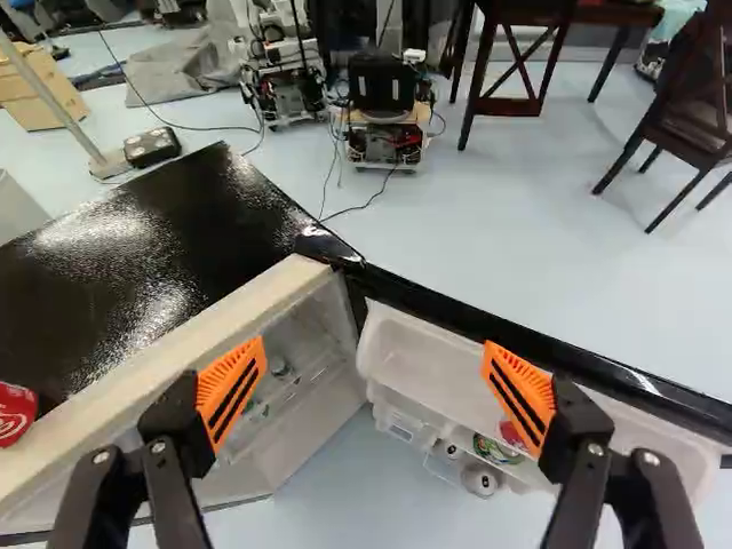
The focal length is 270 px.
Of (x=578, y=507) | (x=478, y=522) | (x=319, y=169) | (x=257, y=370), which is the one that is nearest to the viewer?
(x=578, y=507)

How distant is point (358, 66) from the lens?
1270mm

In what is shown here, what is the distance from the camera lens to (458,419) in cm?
38.6

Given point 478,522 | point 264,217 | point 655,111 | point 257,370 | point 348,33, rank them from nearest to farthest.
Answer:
point 257,370
point 264,217
point 478,522
point 655,111
point 348,33

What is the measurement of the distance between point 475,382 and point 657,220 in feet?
5.542

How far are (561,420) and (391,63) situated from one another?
1562mm

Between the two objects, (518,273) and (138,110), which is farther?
(138,110)

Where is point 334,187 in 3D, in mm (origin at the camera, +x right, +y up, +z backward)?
(-268, 634, -1730)

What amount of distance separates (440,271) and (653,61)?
3.073m

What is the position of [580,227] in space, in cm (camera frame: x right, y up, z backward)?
(108.3, 31.9, -144.3)

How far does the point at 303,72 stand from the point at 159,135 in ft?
3.887

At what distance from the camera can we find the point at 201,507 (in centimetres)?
54.7

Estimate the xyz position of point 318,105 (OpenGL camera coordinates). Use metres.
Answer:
(-0.461, 1.430, -2.140)

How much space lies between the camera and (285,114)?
2100 mm

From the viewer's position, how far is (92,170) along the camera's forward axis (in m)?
1.855

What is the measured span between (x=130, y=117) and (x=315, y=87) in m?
1.805

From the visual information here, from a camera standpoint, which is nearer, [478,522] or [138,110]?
[478,522]

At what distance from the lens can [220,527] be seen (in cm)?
82.0

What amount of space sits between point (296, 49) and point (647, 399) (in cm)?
240.9

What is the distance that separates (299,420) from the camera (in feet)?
2.811

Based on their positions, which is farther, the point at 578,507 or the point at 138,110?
the point at 138,110

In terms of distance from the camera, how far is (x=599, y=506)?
8.5cm

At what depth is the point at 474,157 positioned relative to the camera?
1844mm
